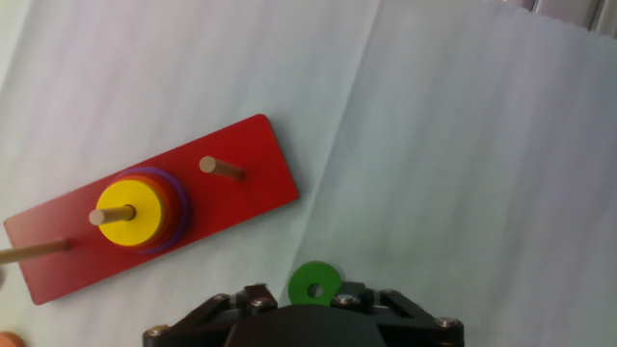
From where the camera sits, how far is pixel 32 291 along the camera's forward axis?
0.27 m

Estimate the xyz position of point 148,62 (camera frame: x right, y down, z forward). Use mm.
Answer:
(-106, -70, 285)

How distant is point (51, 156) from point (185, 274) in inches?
4.60

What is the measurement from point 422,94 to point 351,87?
0.05 m

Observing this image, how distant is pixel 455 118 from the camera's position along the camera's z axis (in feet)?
0.91

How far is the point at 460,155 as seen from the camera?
0.905ft

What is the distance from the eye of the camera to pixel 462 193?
275 millimetres

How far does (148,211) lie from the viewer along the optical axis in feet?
0.79

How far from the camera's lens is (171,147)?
283 millimetres

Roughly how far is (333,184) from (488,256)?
0.350 feet

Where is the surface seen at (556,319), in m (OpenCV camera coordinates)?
(0.152, 0.093, 0.271)

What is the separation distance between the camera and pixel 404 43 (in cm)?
28.0

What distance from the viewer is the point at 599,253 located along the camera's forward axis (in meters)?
0.27

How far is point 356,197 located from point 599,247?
153mm

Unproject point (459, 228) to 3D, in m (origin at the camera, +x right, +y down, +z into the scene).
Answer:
(0.093, 0.037, 0.274)

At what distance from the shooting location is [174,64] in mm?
285

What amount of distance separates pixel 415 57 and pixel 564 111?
99 mm
